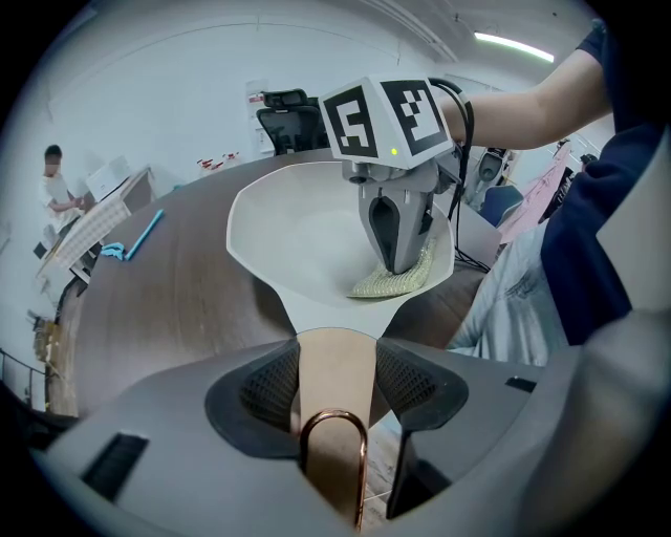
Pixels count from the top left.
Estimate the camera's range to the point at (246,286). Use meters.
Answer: 0.219
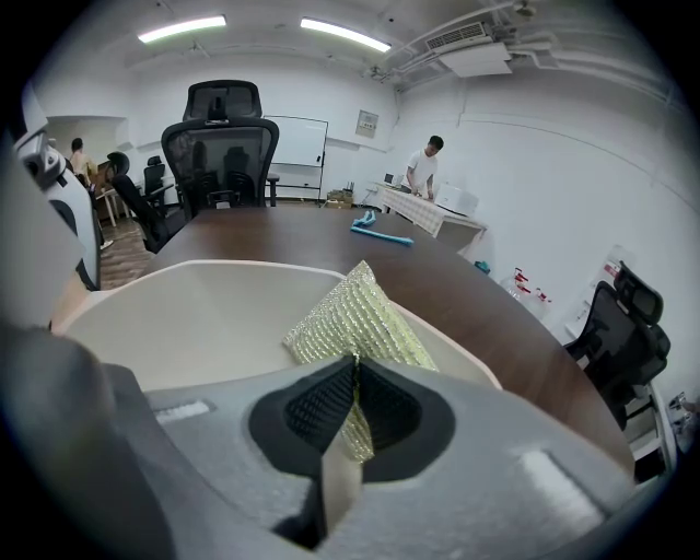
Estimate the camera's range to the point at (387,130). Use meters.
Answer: 3.291
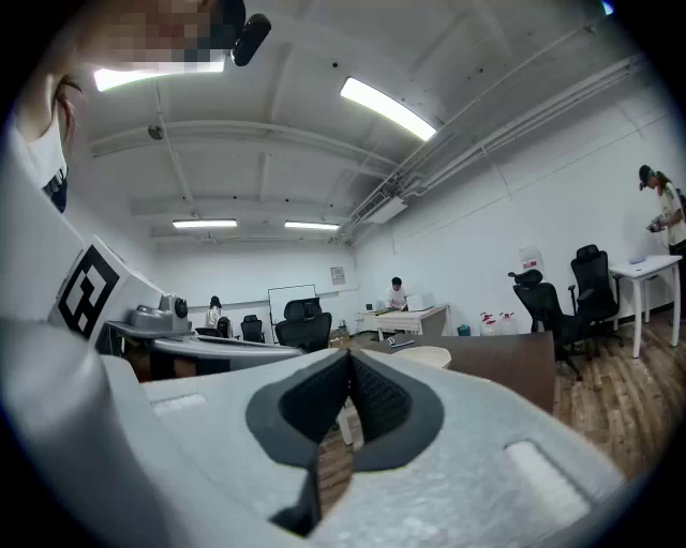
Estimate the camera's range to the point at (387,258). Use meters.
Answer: 4.496
